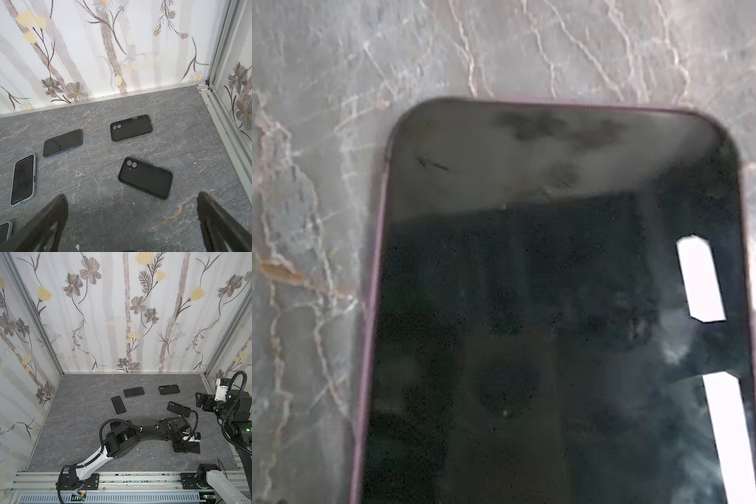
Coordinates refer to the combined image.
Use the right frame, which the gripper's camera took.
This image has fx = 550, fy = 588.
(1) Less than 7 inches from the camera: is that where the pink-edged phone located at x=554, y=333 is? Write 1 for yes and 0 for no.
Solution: 1
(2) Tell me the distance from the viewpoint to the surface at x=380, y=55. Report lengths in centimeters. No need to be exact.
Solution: roughly 12 centimeters
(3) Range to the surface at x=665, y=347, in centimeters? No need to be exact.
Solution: roughly 11 centimeters
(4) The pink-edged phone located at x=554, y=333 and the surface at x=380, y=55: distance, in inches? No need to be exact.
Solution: roughly 3 inches
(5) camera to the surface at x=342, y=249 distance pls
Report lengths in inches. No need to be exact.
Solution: roughly 5 inches
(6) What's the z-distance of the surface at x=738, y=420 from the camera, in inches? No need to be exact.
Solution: roughly 4 inches
